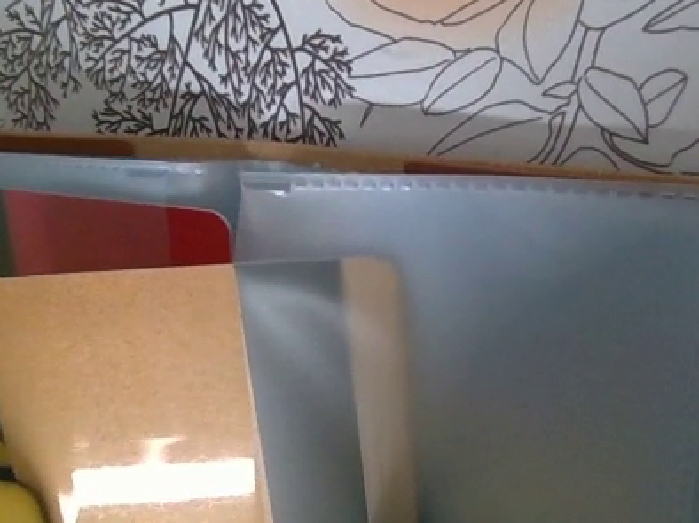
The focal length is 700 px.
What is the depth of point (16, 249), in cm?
11.2
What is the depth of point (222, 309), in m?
0.09
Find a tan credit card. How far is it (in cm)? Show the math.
Position in the image: (137, 428)
Endpoints: (20, 469), (254, 411)
Apparent size = √((254 − 20)² + (469 − 411)²) = 241 px
True size ≈ 3.3 cm
Depth = focal length × true size ÷ apparent size = 700 × 3.3 ÷ 241 = 9.6 cm
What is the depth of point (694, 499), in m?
0.08
